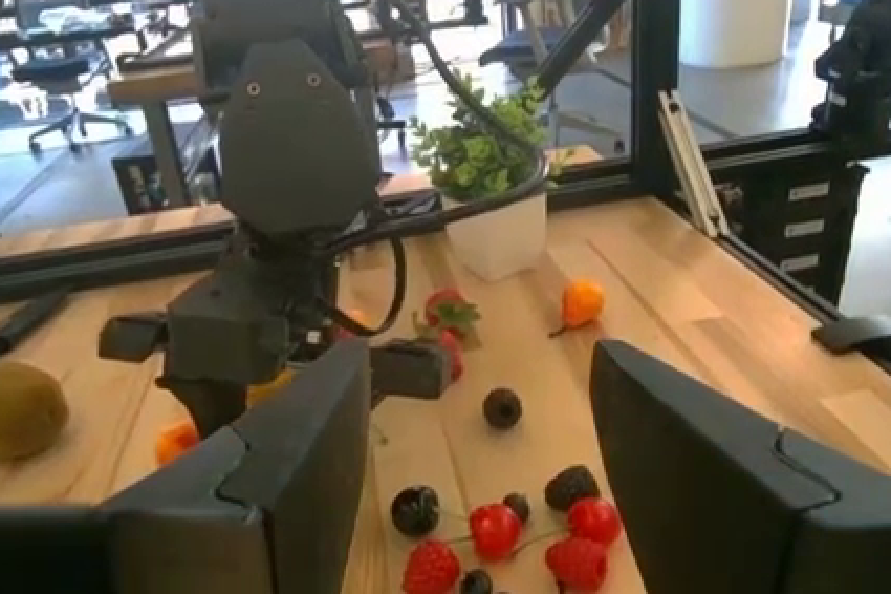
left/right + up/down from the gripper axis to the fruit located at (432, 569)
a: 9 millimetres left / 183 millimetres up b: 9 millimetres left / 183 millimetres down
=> b
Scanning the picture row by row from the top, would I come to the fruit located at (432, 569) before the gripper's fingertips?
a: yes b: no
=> b
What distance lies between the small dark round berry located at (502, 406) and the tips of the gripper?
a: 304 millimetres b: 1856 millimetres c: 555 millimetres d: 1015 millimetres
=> a
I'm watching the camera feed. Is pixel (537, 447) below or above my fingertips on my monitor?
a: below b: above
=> a
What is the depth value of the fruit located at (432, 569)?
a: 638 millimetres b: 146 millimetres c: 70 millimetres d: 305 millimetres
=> d
